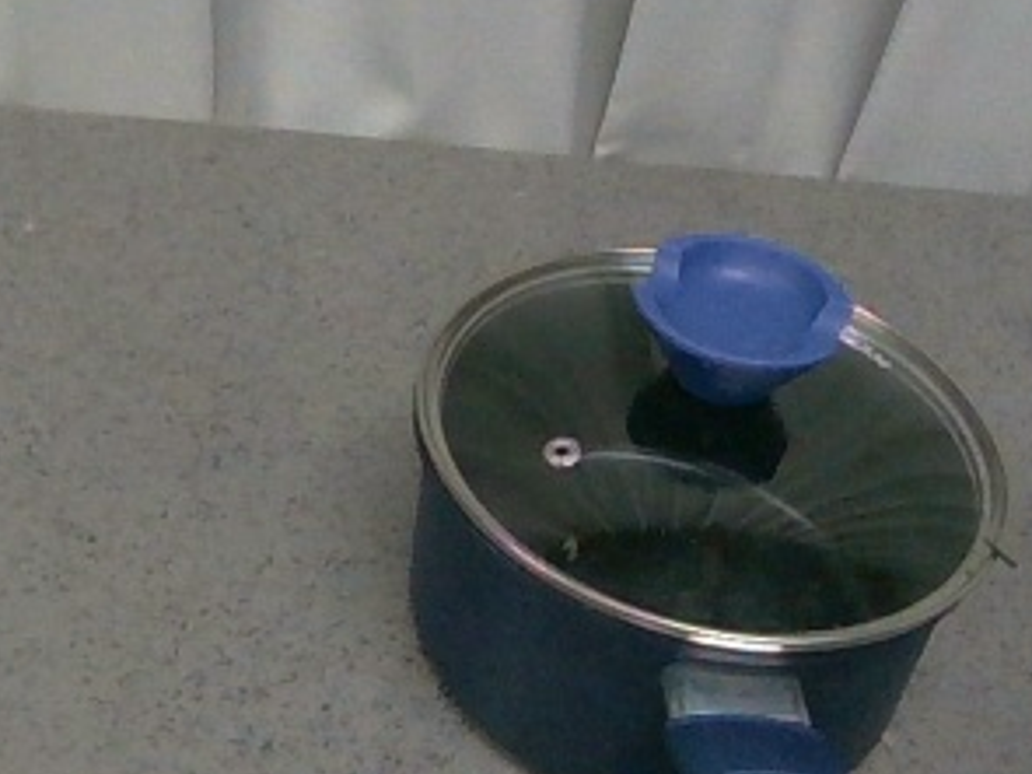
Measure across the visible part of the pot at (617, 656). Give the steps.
Real span ≈ 13.5 cm
Opposite edges: (418, 628), (900, 686)
Apparent span = √((900 − 418)² + (686 − 628)²) = 485 px
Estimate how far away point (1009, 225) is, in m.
0.685
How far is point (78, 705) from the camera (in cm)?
41.3
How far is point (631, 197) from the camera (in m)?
0.685
